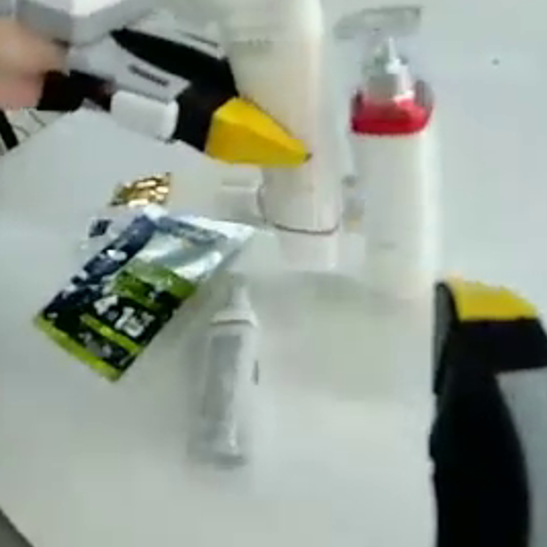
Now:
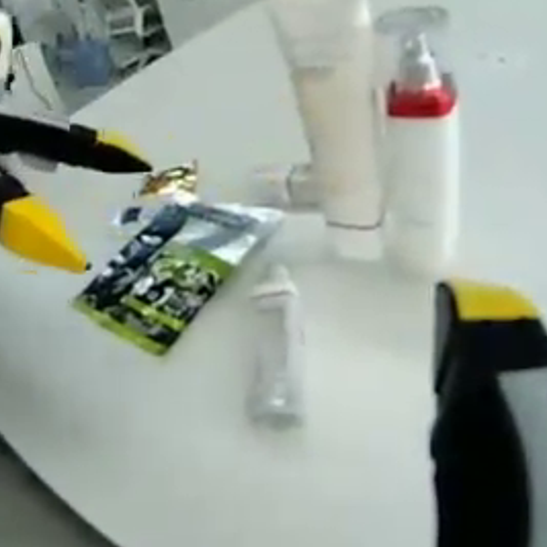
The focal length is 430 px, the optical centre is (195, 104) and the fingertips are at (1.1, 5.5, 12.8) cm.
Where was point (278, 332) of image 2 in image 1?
[232, 365]
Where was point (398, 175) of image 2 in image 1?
[367, 192]
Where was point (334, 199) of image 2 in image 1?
[287, 203]
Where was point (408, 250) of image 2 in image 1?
[379, 275]
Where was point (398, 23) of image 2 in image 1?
[364, 26]
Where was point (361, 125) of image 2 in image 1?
[309, 114]
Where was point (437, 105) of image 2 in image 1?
[409, 120]
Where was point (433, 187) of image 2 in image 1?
[406, 205]
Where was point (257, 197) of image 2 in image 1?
[226, 212]
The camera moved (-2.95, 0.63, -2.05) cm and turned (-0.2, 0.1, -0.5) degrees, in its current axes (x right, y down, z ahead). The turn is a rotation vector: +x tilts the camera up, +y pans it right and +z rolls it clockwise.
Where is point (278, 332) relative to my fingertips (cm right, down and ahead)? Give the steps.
Same point in image 1: (232, 365)
Lens distortion: too large to triangulate
Depth by eye ~ 21.0 cm
Right of the camera ~ 4.6 cm
Down from the camera ~ 12.6 cm
From the fingertips = (right, down, depth) - fingertips = (4.6, 12.6, 21.0) - (1.1, 5.5, 12.8) = (3.5, 7.1, 8.2) cm
Would closing now pinch that exact spot? no
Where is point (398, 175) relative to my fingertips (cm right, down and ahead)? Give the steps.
Same point in image 1: (367, 192)
Lens distortion: too large to triangulate
Depth by eye ~ 22.2 cm
Right of the camera ~ 11.5 cm
Down from the camera ~ 4.0 cm
From the fingertips = (right, down, depth) - fingertips = (11.5, 4.0, 22.2) - (1.1, 5.5, 12.8) = (10.4, -1.5, 9.4) cm
Would closing now pinch that exact spot? no
